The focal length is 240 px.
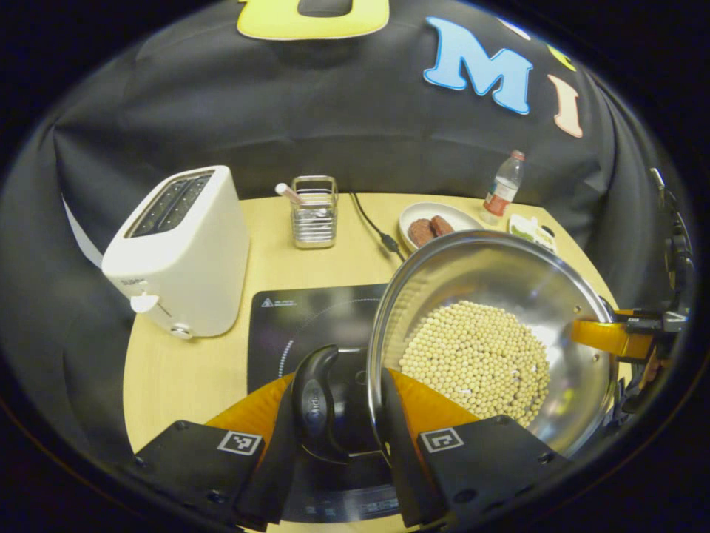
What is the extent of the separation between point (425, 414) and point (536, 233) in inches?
27.42

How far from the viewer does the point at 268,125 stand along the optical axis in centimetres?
37.8

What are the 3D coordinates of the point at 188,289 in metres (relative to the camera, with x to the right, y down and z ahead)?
(-0.171, 0.026, 0.200)

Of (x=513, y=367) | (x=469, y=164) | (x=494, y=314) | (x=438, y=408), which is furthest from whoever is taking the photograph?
(x=469, y=164)

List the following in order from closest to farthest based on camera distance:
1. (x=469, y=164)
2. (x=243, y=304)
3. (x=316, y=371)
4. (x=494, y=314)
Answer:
(x=316, y=371) < (x=494, y=314) < (x=243, y=304) < (x=469, y=164)

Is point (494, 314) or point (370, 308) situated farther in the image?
point (370, 308)

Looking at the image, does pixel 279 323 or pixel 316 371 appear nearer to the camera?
pixel 316 371

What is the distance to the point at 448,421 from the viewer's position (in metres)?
0.077

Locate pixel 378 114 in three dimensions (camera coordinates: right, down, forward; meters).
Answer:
(0.058, -0.373, 0.413)

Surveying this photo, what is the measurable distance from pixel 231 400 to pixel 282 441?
23.7cm

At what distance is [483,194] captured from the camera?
0.655m

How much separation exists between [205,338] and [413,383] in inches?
11.96

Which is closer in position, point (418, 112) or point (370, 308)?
point (370, 308)

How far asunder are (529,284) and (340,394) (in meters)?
0.251

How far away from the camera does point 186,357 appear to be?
10.00 inches

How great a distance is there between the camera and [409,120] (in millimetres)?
435

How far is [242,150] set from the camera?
407 mm

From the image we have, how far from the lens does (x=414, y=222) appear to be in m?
0.492

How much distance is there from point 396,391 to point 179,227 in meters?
0.252

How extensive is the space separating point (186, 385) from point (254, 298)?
0.183m

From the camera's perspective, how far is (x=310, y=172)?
1.660 feet

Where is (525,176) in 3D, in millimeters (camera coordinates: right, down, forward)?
(584, -342, 589)

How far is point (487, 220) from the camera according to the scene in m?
0.566
